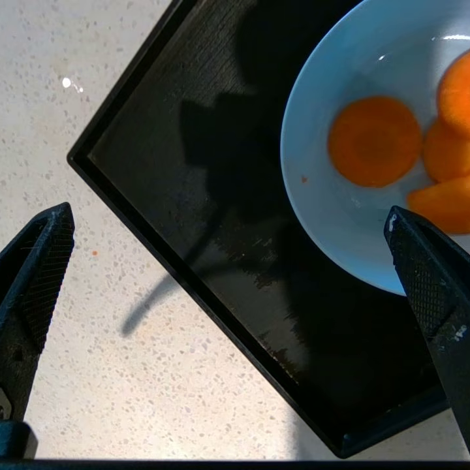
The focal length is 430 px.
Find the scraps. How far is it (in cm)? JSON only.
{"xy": [374, 141], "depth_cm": 18.6}
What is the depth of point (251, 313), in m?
0.264
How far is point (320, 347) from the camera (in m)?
0.250
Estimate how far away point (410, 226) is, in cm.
10.8
